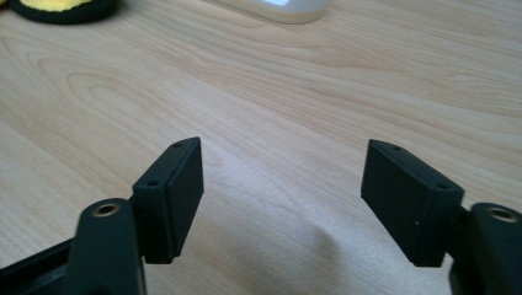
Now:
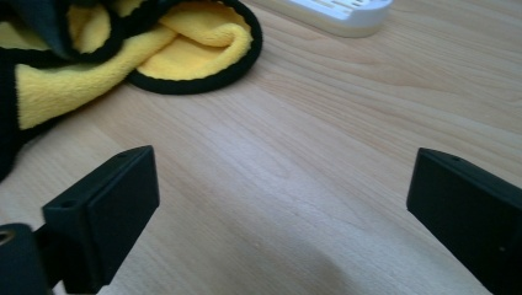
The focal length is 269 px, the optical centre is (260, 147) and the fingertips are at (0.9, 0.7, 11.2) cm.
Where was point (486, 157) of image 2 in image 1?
[425, 131]
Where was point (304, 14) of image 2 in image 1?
[246, 2]
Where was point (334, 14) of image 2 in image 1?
[274, 1]
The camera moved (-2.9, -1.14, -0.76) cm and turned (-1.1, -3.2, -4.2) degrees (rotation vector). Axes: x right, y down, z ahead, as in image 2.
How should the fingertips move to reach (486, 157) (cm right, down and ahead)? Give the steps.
Same point in image 1: (425, 131)
Lens distortion: small
Without the rotation = (425, 131) rotated by (1.1, 3.2, 4.2) degrees = (448, 138)
Disparity in x = 448 − 486 = -38 px
Pixels from centre = 448 − 260 = 188 px
Depth = (focal length × move right − pixels from centre × move ahead) / disparity = (269 × (-2.9) − 188 × (-0.76)) / (-38) = (-780.1 − (-142.88)) / (-38) = -637.22 / (-38) = 16.8 cm
Right of the camera ≈ 14.3 cm
Down from the camera ≈ 0.7 cm
From the fingertips = (right, down, depth) − fingertips = (14.3, 0.7, 16.8) − (0.9, 0.7, 11.2) = (13.4, 0.0, 5.6) cm
Between the fingers? no
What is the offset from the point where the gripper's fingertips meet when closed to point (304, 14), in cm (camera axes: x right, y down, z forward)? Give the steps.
Same point in image 1: (246, 2)
Lens distortion: small
Without the rotation = (246, 2) rotated by (1.1, 3.2, 4.2) degrees = (272, -5)
Disparity in x = 272 − 304 = -32 px
Pixels from centre = 272 − 260 = 12 px
Depth = (focal length × move right − pixels from centre × move ahead) / disparity = (269 × (-2.9) − 12 × (-0.76)) / (-32) = (-780.1 − (-9.12)) / (-32) = -770.98 / (-32) = 24.1 cm
Right of the camera ≈ 4.0 cm
Down from the camera ≈ -12.1 cm
From the fingertips = (right, down, depth) − fingertips = (4.0, -12.1, 24.1) − (0.9, 0.7, 11.2) = (3.1, -12.8, 12.9) cm
Between the fingers? no
